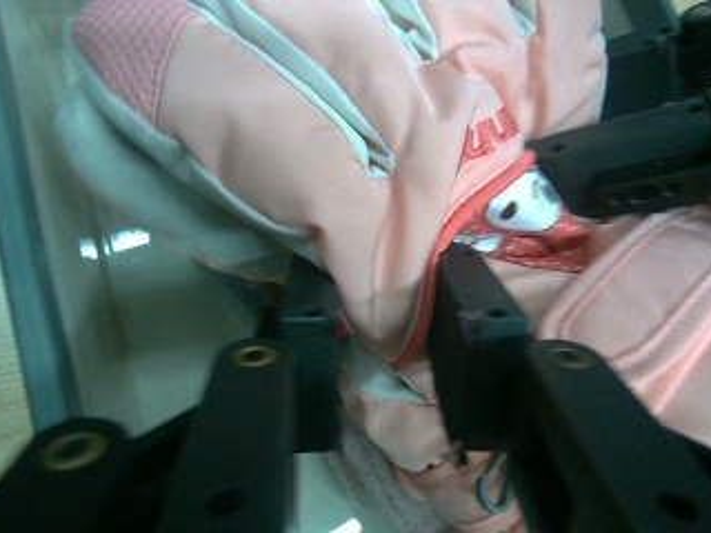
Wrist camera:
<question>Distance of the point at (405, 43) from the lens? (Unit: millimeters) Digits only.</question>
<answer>85</answer>
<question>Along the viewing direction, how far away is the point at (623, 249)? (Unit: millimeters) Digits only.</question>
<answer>100</answer>
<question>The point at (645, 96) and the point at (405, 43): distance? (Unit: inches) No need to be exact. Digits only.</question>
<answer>4</answer>
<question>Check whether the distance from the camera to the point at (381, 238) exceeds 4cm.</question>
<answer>Yep.</answer>
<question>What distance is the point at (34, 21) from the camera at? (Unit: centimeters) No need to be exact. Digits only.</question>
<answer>16</answer>
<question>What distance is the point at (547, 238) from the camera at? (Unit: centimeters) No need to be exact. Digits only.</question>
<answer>10</answer>
